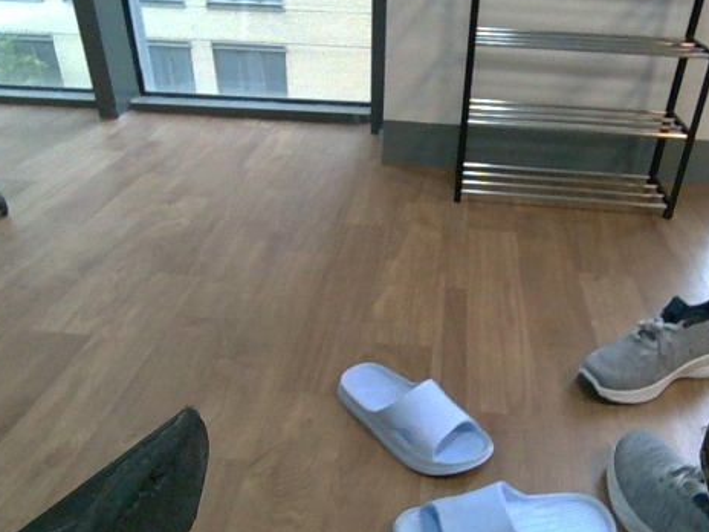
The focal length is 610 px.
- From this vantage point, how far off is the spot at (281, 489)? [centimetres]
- 70.7cm.
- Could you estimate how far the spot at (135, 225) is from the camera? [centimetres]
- 134.0cm.
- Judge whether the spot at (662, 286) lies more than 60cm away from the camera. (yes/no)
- Yes.
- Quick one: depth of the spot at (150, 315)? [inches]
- 40.7in.
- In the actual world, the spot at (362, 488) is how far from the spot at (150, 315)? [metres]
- 0.510m.
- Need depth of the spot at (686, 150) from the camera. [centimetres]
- 133.1cm.
